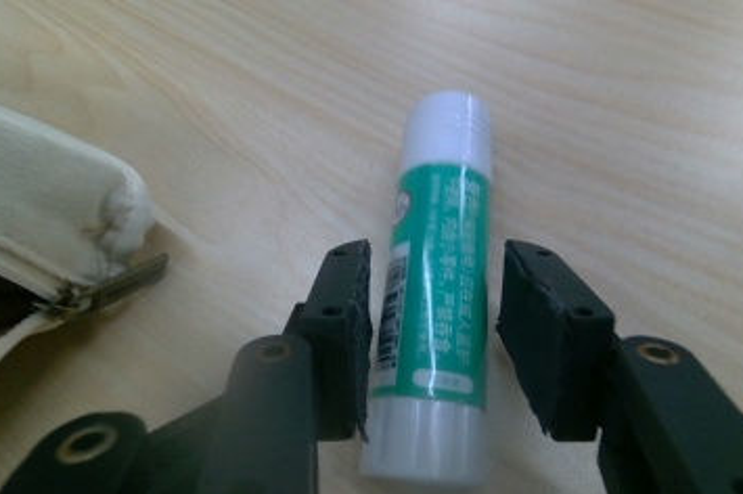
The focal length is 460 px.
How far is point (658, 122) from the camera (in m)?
0.147
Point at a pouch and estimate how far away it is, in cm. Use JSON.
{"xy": [53, 218], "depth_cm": 9.4}
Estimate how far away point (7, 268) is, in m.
0.085
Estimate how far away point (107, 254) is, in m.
0.113
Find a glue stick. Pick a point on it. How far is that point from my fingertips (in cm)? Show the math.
Where the fingertips would meet: at (432, 285), depth ≈ 11.2 cm
Glue stick: at (423, 448), depth ≈ 7.3 cm
Forward = object depth - fingertip depth = 7.3 - 11.2 = -3.9 cm
Right of the fingertips ≈ -0.5 cm
Down from the fingertips ≈ 2.3 cm
Distance = √(forward² + right² + down²) = √((-3.9)² + (-0.5)² + 2.3²) = 4.6 cm
